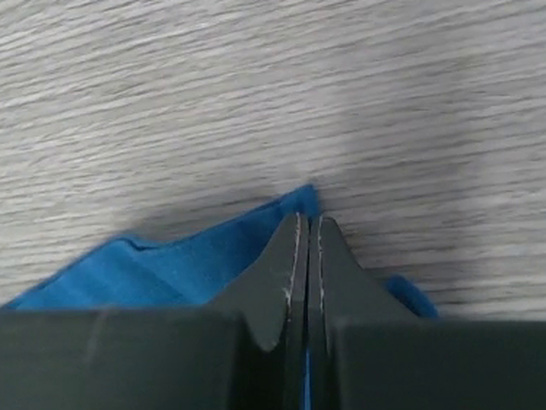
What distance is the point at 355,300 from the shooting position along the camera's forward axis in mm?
92

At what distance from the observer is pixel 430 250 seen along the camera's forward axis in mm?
141

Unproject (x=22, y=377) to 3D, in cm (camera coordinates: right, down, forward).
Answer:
(-1.4, 1.0, 3.5)

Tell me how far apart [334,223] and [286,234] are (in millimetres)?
16

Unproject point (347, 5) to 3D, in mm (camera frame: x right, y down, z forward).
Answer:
(19, -51, 140)

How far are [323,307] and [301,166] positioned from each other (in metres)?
0.068

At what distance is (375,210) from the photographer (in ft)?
0.478

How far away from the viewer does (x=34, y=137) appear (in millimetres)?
188

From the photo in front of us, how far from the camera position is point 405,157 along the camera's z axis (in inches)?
5.53

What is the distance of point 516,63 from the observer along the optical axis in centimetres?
12.7

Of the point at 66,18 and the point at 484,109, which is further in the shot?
the point at 66,18

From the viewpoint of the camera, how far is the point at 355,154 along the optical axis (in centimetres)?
14.6

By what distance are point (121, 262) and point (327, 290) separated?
98mm

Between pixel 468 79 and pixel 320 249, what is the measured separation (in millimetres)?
55

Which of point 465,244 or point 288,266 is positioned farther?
point 465,244

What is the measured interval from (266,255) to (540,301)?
68mm

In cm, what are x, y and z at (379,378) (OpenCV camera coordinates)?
(0.6, 1.0, 3.3)

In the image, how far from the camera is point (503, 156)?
0.131 meters

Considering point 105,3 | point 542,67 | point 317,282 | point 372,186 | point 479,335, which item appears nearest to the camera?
point 479,335

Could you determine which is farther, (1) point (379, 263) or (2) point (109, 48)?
(2) point (109, 48)

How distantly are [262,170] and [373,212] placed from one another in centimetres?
3.3

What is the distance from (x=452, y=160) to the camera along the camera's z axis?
13.6cm

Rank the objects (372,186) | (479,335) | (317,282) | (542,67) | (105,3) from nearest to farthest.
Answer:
(479,335) → (317,282) → (542,67) → (372,186) → (105,3)
